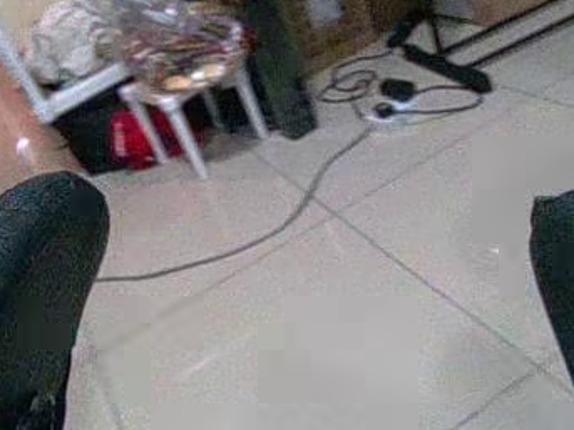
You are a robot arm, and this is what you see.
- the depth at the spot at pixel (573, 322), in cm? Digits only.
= 9.3
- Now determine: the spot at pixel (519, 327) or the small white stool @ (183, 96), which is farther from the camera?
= small white stool @ (183, 96)
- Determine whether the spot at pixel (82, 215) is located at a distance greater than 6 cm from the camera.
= yep
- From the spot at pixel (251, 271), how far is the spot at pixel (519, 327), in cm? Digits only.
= 52.9
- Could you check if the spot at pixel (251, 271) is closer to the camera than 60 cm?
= nope
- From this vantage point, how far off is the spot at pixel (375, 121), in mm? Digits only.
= 1654
